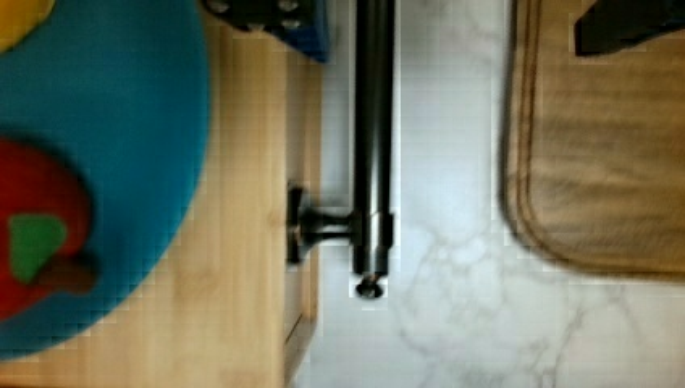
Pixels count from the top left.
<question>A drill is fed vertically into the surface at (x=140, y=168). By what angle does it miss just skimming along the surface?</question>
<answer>72 deg</answer>
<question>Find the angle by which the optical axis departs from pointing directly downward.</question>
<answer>6 deg</answer>
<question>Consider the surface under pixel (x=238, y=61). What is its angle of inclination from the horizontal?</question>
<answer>0 deg</answer>
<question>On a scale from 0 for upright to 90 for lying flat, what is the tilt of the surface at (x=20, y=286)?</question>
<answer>10 deg</answer>
